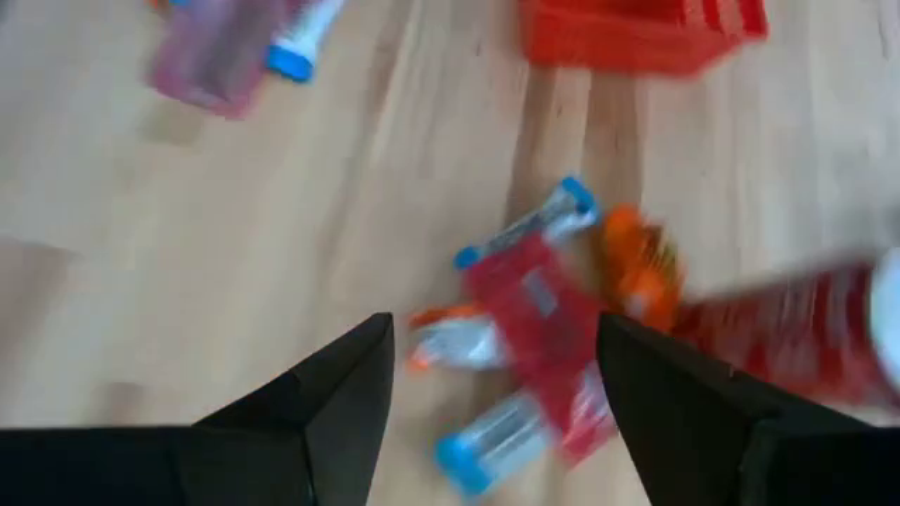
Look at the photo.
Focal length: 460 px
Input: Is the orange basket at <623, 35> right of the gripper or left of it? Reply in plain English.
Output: The orange basket at <623, 35> is positioned to the gripper's right.
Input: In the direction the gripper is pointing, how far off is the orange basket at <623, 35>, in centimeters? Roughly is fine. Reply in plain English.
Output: Counting only the direction the gripper points, the orange basket at <623, 35> is ahead of the jaw tips by 21cm.
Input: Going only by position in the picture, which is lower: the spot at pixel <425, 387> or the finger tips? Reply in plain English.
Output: In the picture, the spot at pixel <425, 387> appears lower than the finger tips.
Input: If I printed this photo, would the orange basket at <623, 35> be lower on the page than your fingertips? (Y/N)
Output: N.
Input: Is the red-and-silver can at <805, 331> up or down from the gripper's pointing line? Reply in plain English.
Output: In the tool frame, the vertical direction toward the red-and-silver can at <805, 331> is down.
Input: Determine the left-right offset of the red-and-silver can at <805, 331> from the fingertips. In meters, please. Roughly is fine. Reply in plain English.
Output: Laterally, the red-and-silver can at <805, 331> lies away from the gripper tips by 0.12m right.
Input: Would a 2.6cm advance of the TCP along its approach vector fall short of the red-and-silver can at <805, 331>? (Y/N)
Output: Y
